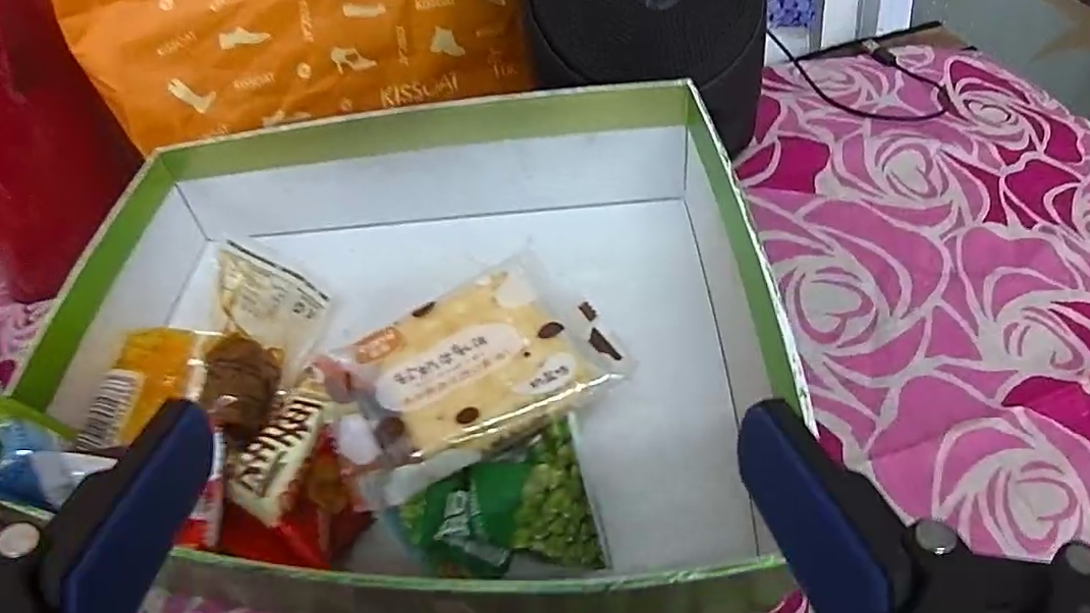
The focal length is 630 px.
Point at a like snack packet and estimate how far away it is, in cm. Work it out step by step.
Location: (475, 370)
Opposite edges: (337, 445), (593, 306)
Span in the image = sqrt((593 - 337)^2 + (445 - 306)^2) = 291 px
Real span ≈ 9.0 cm
Depth = focal length * real span / span in the image = 630 * 9.0 / 291 = 19.5 cm
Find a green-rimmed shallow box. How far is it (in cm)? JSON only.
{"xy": [615, 186], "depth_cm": 30.4}
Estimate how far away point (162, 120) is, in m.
0.322
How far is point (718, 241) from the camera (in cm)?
23.6
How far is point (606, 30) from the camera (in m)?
0.271
